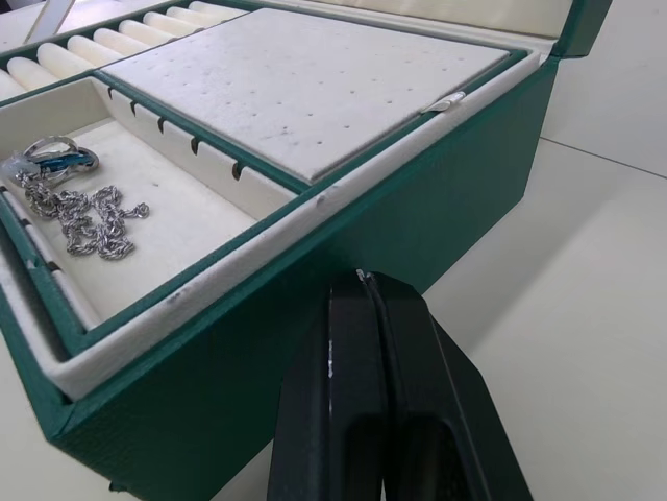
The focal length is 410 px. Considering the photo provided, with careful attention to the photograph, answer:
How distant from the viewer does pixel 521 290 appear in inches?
5.49

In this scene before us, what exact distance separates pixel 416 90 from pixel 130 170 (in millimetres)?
121

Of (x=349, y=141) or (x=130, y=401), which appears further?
(x=349, y=141)

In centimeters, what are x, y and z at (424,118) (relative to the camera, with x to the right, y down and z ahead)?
(2.4, -3.4, 10.5)

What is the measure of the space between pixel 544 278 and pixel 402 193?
2.98 inches

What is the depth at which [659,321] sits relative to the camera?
0.410 ft

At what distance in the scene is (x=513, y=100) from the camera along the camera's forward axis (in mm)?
119

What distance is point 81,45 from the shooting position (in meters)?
0.21

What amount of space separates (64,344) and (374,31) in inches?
6.35

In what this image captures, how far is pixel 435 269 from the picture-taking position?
141 mm

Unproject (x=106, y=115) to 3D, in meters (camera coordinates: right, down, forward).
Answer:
(-0.109, -0.065, 0.195)

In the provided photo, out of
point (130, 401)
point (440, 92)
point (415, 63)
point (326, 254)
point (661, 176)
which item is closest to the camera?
point (130, 401)

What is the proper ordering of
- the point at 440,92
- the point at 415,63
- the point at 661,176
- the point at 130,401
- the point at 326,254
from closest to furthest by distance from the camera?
the point at 130,401 → the point at 326,254 → the point at 440,92 → the point at 415,63 → the point at 661,176

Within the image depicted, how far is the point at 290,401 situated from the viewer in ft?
0.21

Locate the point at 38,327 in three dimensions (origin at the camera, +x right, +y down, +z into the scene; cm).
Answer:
(-5.4, 1.4, 7.5)

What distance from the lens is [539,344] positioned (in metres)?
0.12

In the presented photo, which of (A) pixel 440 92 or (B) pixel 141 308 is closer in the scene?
(B) pixel 141 308

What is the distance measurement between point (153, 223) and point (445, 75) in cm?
11.1

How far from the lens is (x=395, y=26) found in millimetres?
174

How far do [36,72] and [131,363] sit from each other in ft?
0.67

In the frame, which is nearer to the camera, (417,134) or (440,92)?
(417,134)

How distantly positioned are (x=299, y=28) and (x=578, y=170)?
14.3 cm

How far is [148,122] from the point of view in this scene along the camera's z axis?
0.501 ft
